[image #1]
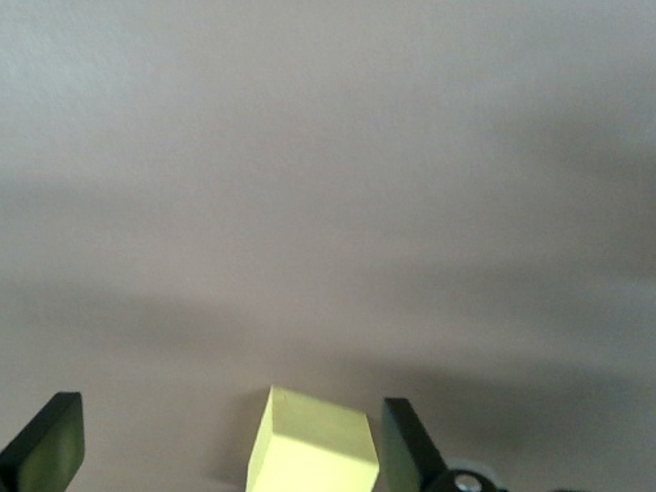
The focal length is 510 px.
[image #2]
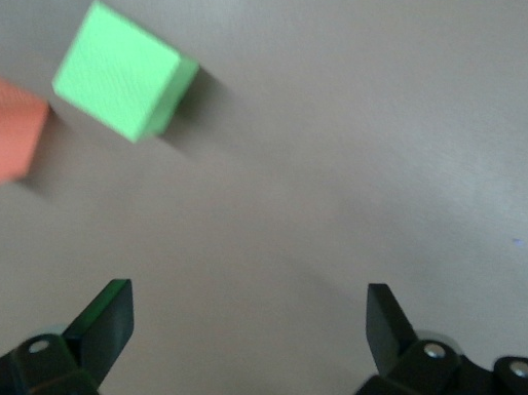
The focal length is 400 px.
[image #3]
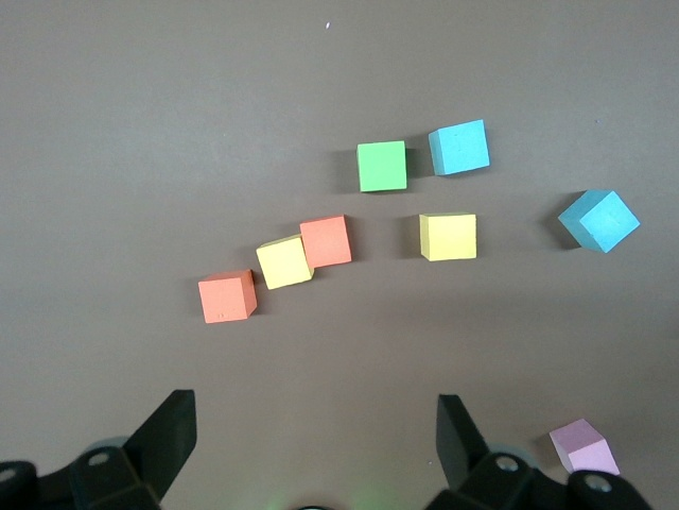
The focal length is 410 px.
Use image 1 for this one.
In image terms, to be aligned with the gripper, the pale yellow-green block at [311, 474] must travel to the left.
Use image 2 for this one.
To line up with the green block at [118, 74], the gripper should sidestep left.
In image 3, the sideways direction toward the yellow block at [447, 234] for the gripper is right.
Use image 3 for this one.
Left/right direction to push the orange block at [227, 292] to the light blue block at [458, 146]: right.
